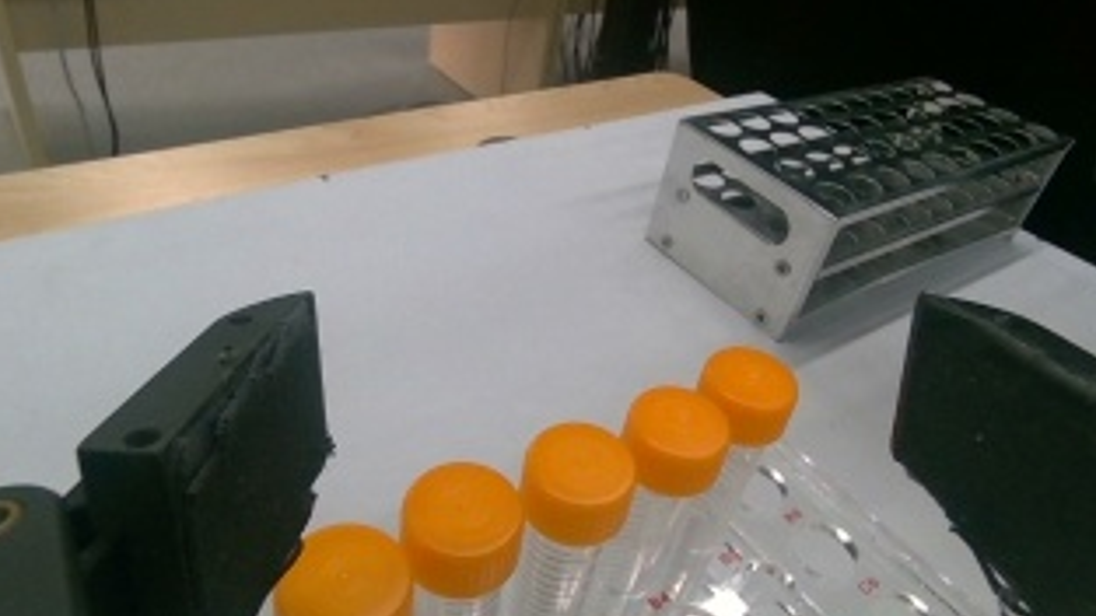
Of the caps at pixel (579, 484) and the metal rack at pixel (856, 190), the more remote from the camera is the metal rack.
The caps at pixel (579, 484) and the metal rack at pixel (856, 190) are 11 inches apart.
